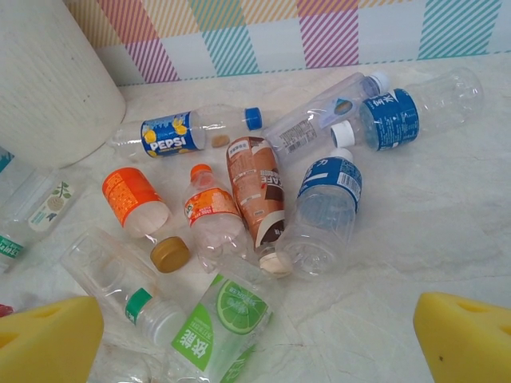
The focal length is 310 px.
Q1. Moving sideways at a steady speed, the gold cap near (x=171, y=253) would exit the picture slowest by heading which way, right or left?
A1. Right

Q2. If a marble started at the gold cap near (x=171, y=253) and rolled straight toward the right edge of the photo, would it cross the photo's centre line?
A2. Yes

